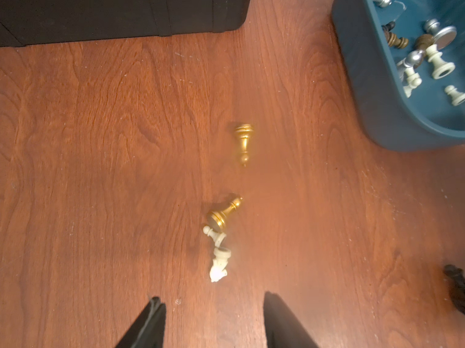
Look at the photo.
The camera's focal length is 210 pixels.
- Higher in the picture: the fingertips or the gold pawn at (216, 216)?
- the gold pawn at (216, 216)
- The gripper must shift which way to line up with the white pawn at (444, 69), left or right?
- right
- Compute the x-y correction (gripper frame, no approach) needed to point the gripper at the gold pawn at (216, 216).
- left 0.2 centimetres / down 3.4 centimetres
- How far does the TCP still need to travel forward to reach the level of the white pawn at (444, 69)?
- 22.8 centimetres
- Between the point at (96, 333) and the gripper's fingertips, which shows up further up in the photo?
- the gripper's fingertips
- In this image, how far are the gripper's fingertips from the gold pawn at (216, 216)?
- 11.2 centimetres
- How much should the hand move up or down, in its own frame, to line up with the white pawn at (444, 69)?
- up 9.1 centimetres
